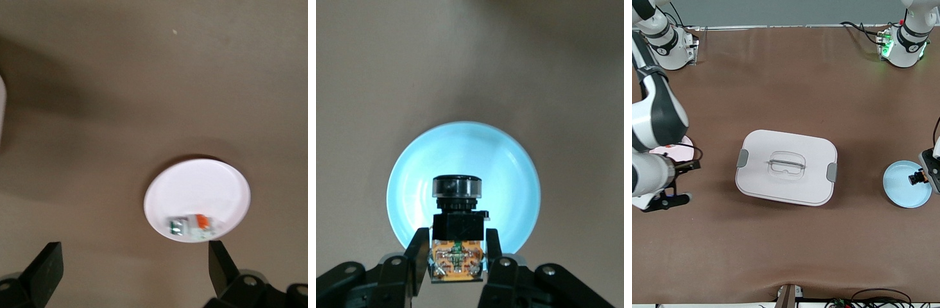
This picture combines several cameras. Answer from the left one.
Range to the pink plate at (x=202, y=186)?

~435 mm

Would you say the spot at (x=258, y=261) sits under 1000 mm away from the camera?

Yes

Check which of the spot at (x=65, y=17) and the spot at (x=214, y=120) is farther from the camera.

The spot at (x=214, y=120)

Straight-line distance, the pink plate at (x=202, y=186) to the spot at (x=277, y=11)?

~277 mm

